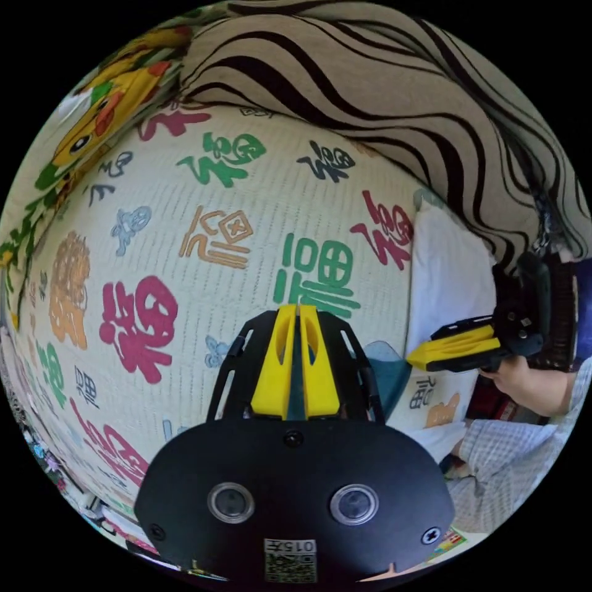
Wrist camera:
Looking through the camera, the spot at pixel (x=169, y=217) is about 15.9cm away.
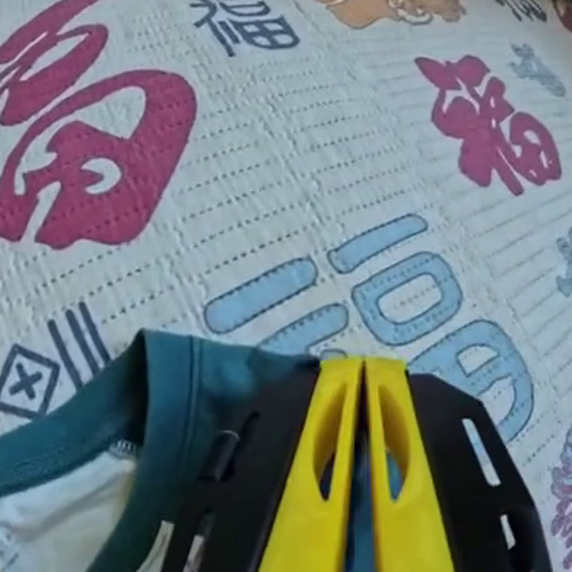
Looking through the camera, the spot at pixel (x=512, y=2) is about 35.2cm away.
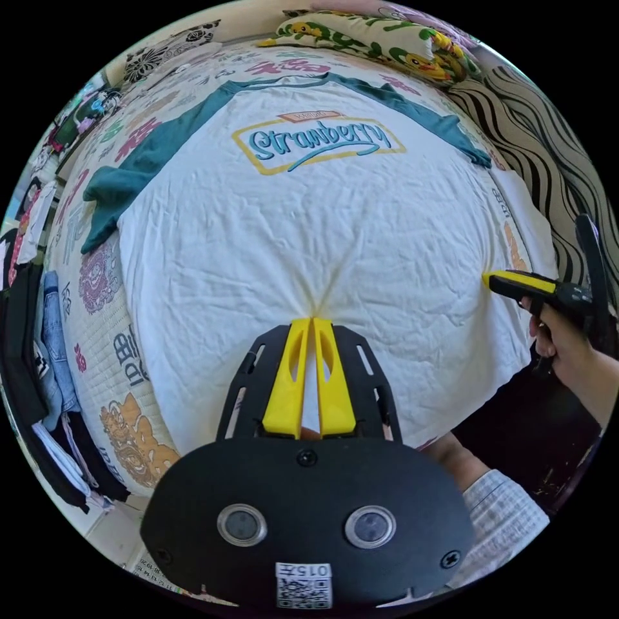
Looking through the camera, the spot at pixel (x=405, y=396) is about 16.1cm away.
